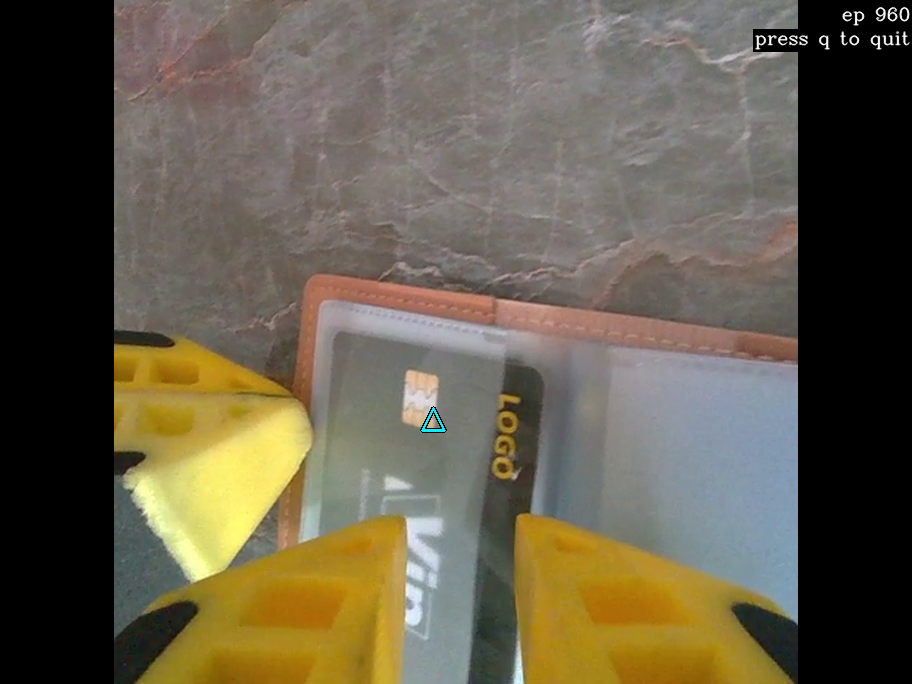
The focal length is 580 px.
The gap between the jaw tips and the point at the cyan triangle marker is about 3 centimetres.
